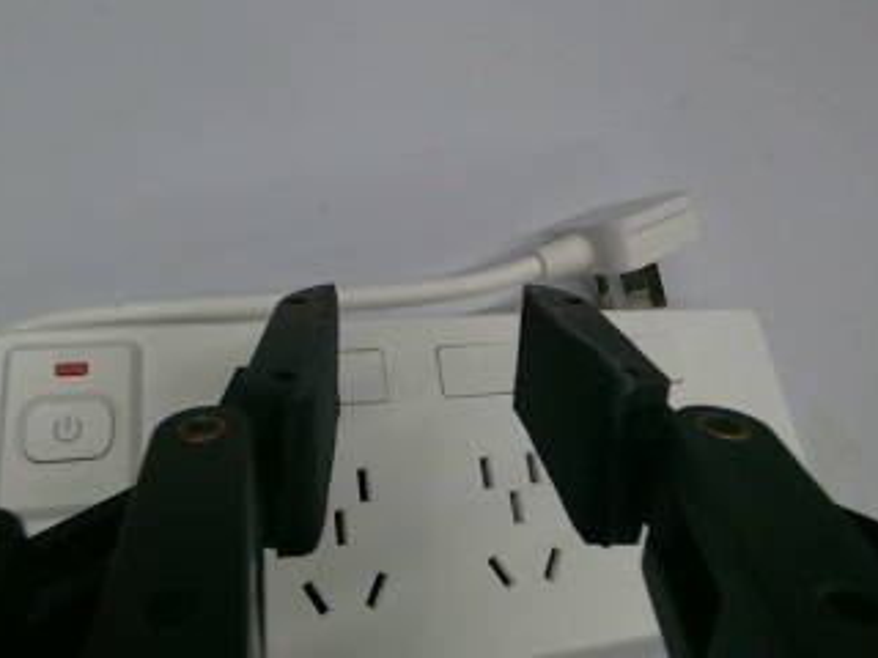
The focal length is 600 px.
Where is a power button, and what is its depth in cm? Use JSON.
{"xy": [67, 426], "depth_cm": 13.1}
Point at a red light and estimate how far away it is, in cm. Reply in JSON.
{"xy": [75, 368], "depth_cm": 13.6}
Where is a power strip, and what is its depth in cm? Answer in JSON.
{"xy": [451, 568], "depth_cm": 14.1}
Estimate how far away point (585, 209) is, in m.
0.220
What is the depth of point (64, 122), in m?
0.187
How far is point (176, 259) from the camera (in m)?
0.180
